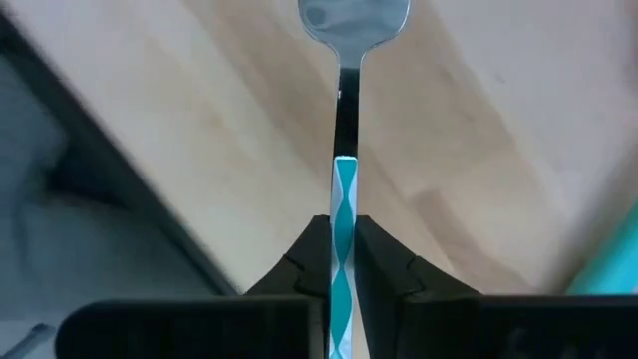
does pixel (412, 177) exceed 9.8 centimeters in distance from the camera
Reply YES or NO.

YES

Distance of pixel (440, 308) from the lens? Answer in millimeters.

Looks like 43 millimeters.

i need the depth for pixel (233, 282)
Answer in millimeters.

Pixel (233, 282) sits about 159 millimeters away.

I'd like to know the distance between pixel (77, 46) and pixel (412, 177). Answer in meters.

Around 0.147 meters.

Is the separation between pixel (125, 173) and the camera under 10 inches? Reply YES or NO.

YES

